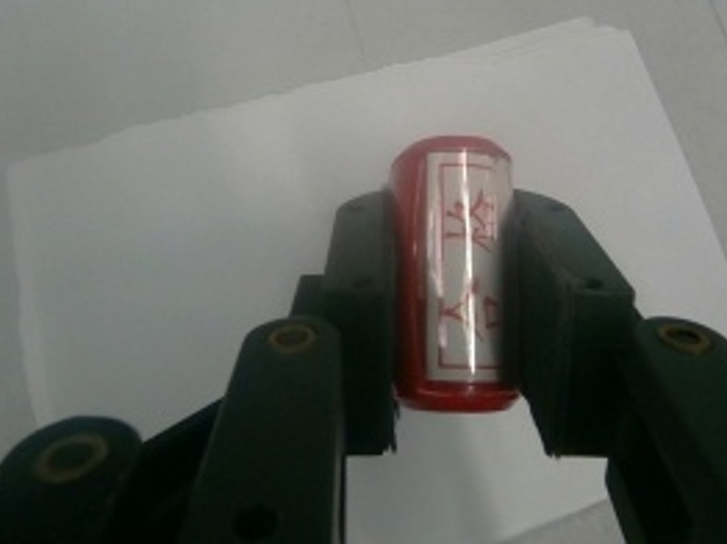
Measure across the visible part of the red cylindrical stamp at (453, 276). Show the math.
Real size ≈ 4.2 cm
Edges: (451, 137), (455, 409)
Apparent size = √((455 − 451)² + (409 − 137)²) = 272 px
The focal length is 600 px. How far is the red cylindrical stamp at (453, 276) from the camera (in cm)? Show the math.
Depth = focal length × real size ÷ apparent size = 600 × 4.2 ÷ 272 = 9.3 cm
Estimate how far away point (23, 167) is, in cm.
13.3
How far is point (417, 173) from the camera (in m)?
0.098
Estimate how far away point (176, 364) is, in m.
0.125
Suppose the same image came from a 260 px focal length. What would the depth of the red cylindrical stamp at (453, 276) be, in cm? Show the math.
Depth = focal length × real size ÷ apparent size = 260 × 4.2 ÷ 272 = 4.0 cm
